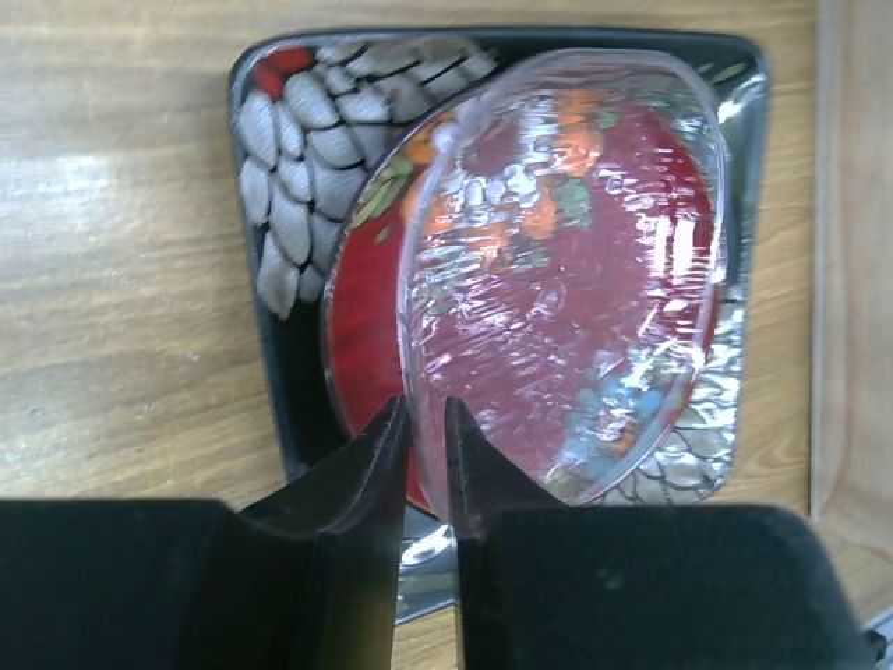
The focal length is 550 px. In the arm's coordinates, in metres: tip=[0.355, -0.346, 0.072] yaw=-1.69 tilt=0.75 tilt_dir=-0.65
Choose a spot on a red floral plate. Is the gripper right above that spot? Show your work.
Red floral plate: at (366, 349)
Where the gripper would land: (399, 386)
Error right in the picture ≈ -0.009 m
Error up in the picture ≈ 0.012 m
Picture right, in the arm's axes = (cos(yaw), sin(yaw)) = (cos(-1.69), sin(-1.69)) = (-0.119, -0.993)
Picture up, in the arm's axes = (-sin(yaw), cos(yaw)) = (0.993, -0.119)
Move = error right × picture right + error up × picture up = -0.009 × (-0.119, -0.993) + 0.012 × (0.993, -0.119) = (0.013, 0.008) m
Target = tip + move = (0.355, -0.346) + (0.013, 0.008) = (0.368, -0.338) m
Length of the move = √(0.013² + 0.008²) = 0.015 m
Lined up (within 0.02 m)? 0.015 < 0.02, so yes
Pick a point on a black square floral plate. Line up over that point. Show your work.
Black square floral plate: at (285, 168)
Where the gripper would land: (399, 386)
Error right in the picture ≈ -0.029 m
Error up in the picture ≈ 0.064 m
Picture right, in the arm's axes = (cos(yaw), sin(yaw)) = (cos(-1.69), sin(-1.69)) = (-0.119, -0.993)
Picture up, in the arm's axes = (-sin(yaw), cos(yaw)) = (0.993, -0.119)
Move = error right × picture right + error up × picture up = -0.029 × (-0.119, -0.993) + 0.064 × (0.993, -0.119) = (0.067, 0.021) m
Target = tip + move = (0.355, -0.346) + (0.067, 0.021) = (0.422, -0.325) m
Length of the move = √(0.067² + 0.021²) = 0.070 m
Lined up before the move (within 0.02 m)? 0.070 ≥ 0.02, so no
